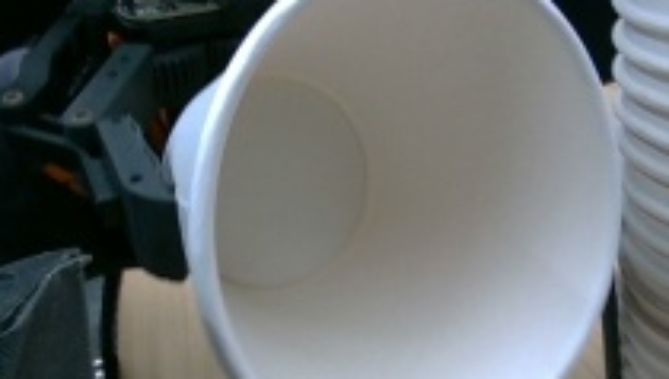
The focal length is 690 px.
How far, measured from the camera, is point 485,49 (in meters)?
0.140

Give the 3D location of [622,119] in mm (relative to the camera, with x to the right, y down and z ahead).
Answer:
(94, -23, 227)

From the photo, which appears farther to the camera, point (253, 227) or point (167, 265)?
point (253, 227)

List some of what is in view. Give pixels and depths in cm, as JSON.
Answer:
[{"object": "cup", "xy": [415, 218], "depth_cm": 18.5}]

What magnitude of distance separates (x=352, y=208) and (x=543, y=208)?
0.208ft

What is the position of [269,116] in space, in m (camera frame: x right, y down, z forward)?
(-0.017, -0.019, 0.186)

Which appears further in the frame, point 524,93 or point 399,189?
point 399,189

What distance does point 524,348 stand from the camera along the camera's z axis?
0.143m

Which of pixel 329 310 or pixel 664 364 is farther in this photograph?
pixel 664 364

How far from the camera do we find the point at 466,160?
0.545 ft

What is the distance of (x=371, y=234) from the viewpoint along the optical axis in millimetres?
197

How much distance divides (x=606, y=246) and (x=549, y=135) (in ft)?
0.084

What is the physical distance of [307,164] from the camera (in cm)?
19.3

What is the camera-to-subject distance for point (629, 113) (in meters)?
0.223

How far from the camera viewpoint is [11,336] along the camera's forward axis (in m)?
0.073

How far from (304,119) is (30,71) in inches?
2.95

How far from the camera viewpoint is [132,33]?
0.690 feet

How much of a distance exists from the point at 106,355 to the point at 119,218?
13.20 inches
